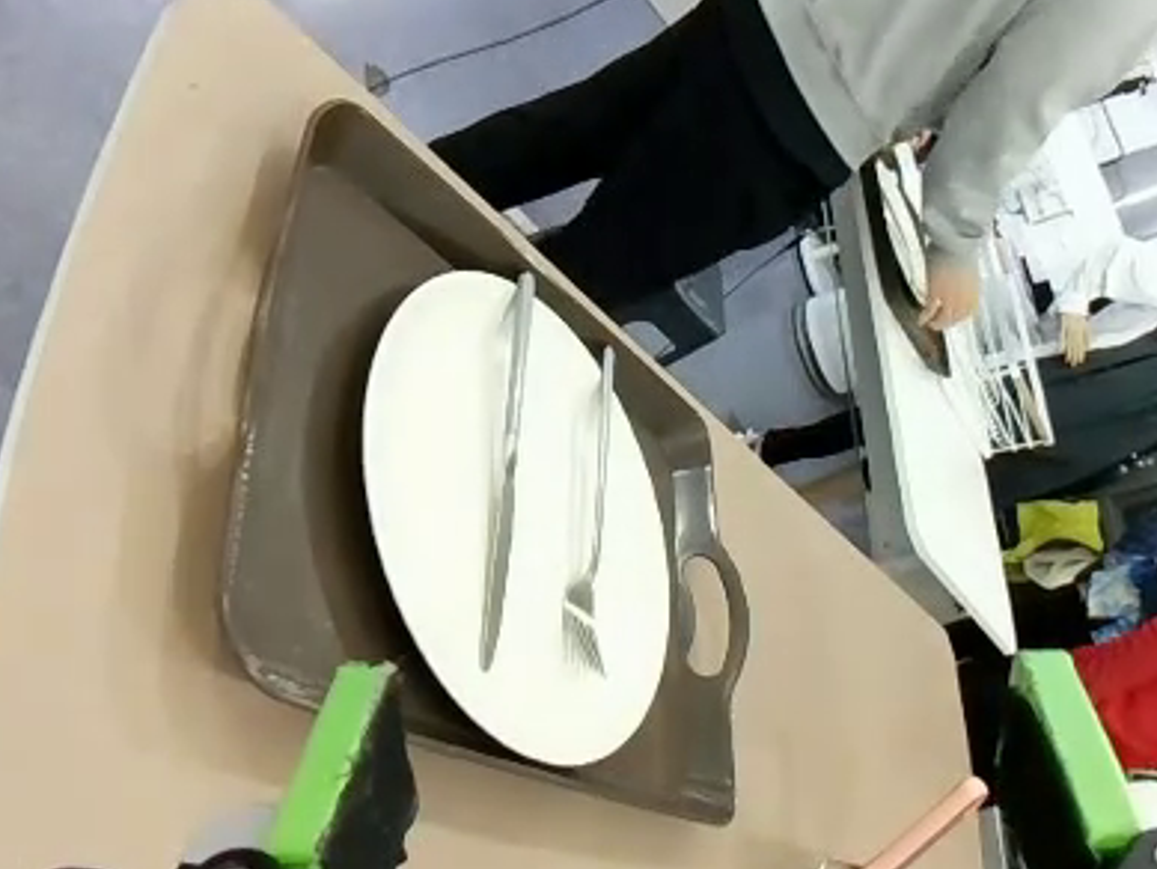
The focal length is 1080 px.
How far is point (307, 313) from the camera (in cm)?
46.0
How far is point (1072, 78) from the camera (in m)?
1.140
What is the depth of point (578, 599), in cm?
56.5
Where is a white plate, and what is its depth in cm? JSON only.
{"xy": [438, 376], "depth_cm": 51.1}
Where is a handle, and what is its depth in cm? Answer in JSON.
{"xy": [926, 831], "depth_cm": 67.8}
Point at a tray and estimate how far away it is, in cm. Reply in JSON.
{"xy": [373, 221], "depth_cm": 52.3}
